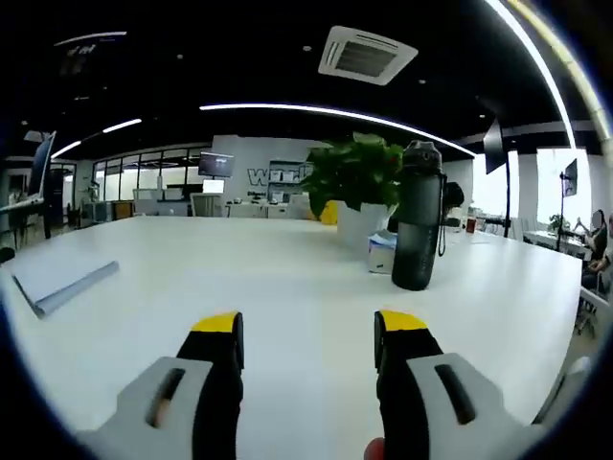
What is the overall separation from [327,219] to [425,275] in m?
0.733

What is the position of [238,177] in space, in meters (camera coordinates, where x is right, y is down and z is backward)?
(-1.832, -1.328, -5.085)

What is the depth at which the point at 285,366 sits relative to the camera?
135 millimetres

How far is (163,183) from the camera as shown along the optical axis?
4479 millimetres

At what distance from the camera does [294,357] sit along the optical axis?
0.479 ft

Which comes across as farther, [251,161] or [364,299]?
[251,161]

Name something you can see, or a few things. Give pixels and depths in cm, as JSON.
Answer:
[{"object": "dark bottle", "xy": [420, 216], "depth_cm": 26.8}, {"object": "potted plant", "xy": [352, 177], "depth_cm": 44.4}, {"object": "desk", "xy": [306, 287], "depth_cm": 29.3}]

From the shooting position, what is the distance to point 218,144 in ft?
15.835

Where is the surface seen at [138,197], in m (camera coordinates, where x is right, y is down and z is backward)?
(-2.535, -0.441, -2.218)

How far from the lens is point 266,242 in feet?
1.872

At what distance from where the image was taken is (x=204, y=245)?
49.0 cm

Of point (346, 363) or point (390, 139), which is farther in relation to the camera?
point (390, 139)

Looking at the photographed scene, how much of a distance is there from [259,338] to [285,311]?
0.058 m

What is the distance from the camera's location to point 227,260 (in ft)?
1.295

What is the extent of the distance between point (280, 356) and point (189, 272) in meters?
0.243

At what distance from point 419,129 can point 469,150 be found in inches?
67.93

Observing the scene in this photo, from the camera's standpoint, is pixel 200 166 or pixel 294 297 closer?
pixel 294 297

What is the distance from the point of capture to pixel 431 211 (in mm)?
260
